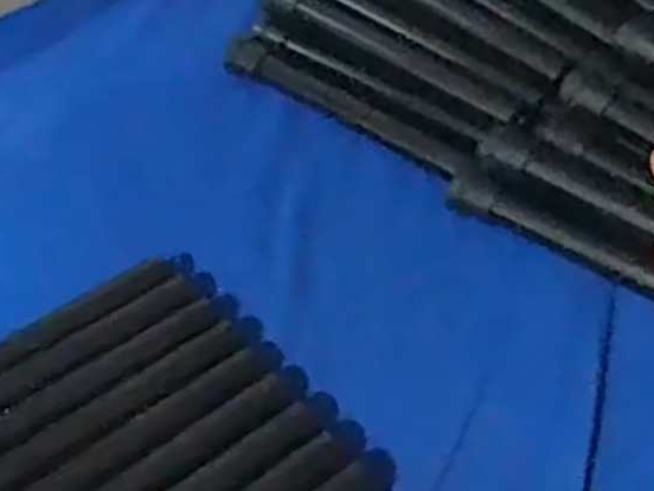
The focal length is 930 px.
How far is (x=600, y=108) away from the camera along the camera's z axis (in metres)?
0.639

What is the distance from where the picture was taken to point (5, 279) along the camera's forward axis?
66.5 centimetres

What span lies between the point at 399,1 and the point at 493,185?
0.681ft

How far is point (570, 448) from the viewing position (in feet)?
1.644

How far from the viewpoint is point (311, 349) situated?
22.59 inches

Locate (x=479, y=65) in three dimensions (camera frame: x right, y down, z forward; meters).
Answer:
(0.115, -0.135, 0.707)

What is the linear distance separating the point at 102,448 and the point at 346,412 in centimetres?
13.9

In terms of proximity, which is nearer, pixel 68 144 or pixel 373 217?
pixel 373 217

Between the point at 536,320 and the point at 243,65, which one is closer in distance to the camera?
the point at 536,320

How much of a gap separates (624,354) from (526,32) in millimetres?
276

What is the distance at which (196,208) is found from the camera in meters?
0.685

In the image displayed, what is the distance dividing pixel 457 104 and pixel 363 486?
0.326 meters

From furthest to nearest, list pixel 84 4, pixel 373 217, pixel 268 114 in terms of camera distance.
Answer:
pixel 84 4 → pixel 268 114 → pixel 373 217

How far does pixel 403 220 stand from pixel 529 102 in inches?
5.27

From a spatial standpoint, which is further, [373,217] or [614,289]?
[373,217]

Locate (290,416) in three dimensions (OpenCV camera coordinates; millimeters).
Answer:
(-19, 90, 489)

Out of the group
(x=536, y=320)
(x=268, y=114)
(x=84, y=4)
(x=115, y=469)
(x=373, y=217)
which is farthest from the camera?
(x=84, y=4)

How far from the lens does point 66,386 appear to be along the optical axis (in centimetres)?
54.1

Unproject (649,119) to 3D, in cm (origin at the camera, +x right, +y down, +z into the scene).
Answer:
(21.7, -8.5, 63.4)

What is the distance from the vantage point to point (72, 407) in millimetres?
534

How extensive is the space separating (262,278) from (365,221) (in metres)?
0.082

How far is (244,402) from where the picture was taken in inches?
20.60

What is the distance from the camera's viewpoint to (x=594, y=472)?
493mm
